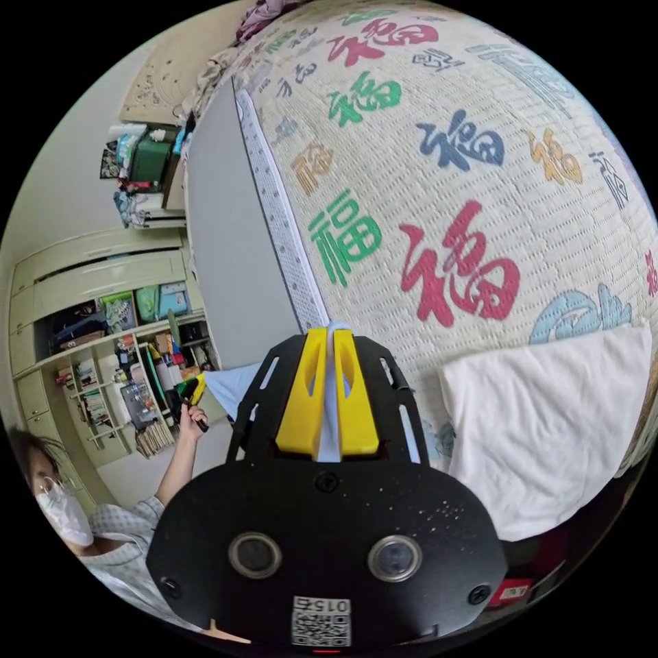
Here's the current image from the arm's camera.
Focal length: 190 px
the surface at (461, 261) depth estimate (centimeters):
17
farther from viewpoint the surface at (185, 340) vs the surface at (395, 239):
surface at (185, 340)
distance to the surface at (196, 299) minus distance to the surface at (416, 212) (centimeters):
212
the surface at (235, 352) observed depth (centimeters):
54
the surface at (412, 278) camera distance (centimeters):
22
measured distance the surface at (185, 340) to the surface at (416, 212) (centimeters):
275
